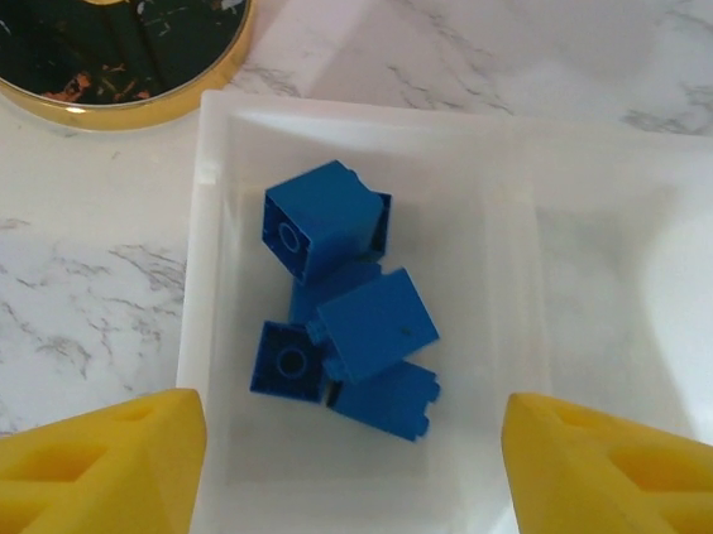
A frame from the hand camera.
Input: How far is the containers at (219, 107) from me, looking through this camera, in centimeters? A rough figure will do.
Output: 18 centimeters.
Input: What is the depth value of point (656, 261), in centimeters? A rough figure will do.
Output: 27 centimeters.
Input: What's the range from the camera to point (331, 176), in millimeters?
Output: 211 millimeters.
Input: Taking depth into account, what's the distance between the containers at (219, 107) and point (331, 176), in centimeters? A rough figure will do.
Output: 5 centimeters.
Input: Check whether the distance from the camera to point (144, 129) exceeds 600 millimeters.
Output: No.
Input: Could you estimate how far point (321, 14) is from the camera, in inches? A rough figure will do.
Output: 11 inches.
